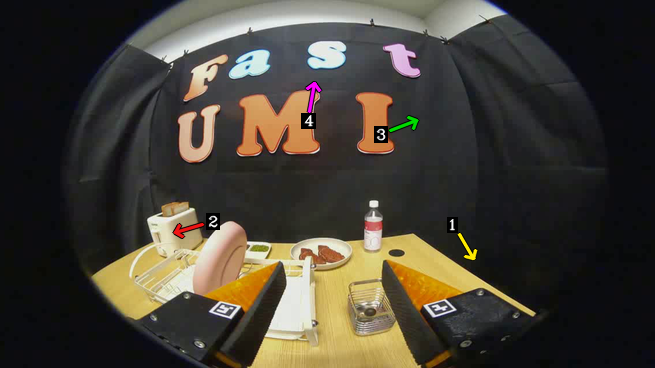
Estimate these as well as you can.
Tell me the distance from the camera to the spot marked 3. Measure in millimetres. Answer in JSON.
{"estimate_mm": 687}
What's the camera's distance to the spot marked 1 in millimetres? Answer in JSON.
{"estimate_mm": 654}
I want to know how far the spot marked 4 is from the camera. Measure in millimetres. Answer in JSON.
{"estimate_mm": 681}
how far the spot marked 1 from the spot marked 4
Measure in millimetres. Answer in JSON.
{"estimate_mm": 1191}
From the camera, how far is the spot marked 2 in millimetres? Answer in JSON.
{"estimate_mm": 435}
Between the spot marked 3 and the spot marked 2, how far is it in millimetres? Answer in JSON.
{"estimate_mm": 1014}
